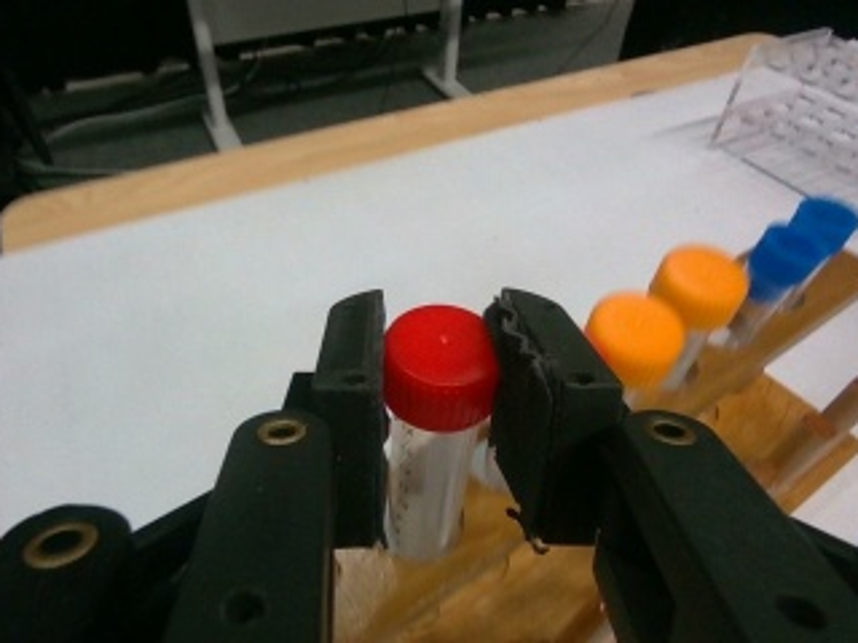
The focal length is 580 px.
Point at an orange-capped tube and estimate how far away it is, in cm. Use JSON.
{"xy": [701, 282], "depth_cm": 14.0}
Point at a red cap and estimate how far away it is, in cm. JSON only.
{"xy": [438, 384], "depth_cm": 8.5}
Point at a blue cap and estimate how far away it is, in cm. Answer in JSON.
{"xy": [827, 221], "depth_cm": 16.8}
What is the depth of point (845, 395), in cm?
19.0
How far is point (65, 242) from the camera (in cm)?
35.1
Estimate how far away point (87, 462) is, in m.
0.246
